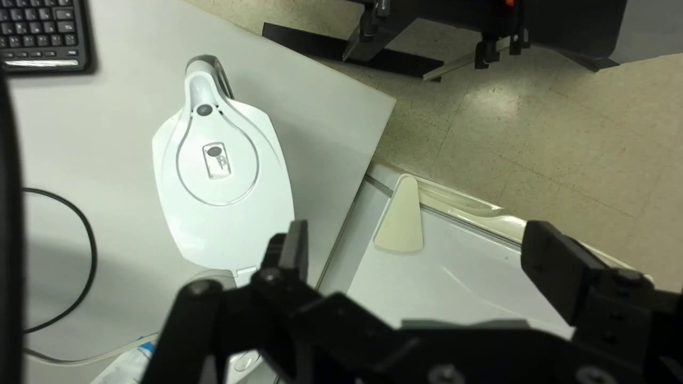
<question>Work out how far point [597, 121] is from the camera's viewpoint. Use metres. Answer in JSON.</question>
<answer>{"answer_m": 1.658}</answer>
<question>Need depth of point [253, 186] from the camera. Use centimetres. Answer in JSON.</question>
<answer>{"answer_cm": 43.3}</answer>
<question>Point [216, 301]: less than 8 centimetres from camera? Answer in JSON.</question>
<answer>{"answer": false}</answer>
